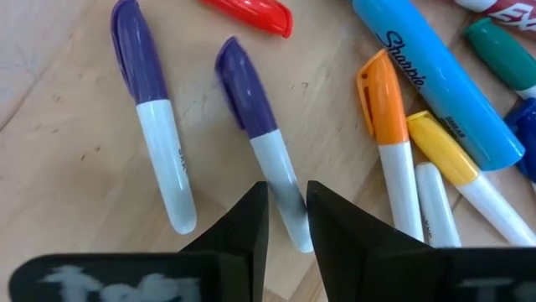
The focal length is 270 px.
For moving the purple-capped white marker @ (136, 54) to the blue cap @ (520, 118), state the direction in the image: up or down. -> Down.
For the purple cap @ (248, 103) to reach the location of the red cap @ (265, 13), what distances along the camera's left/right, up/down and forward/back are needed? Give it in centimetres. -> 0.6cm to the right, 3.5cm up and 0.2cm forward.
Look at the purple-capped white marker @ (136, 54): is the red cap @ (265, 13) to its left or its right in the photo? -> Right.
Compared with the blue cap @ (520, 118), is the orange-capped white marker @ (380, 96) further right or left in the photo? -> Left.
